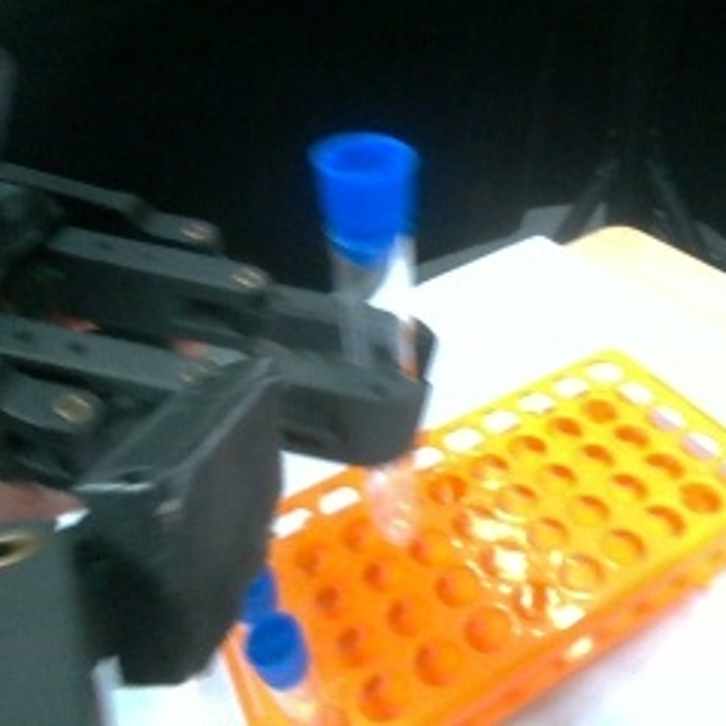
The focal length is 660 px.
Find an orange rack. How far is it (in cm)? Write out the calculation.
Pixel: (585, 500)
Endpoints: (464, 418), (580, 668)
Span in pixels = √((580 - 464)² + (668 - 418)²) = 276 px
Physical span ≈ 12.6 cm
Distance from the camera = focal length · physical span / span in pixels = 660 · 12.6 / 276 = 30.1 cm
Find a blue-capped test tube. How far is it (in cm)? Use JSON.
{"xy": [361, 161], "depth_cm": 11.8}
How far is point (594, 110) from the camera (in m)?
1.49
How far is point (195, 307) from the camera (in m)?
0.16
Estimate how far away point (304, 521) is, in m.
0.32
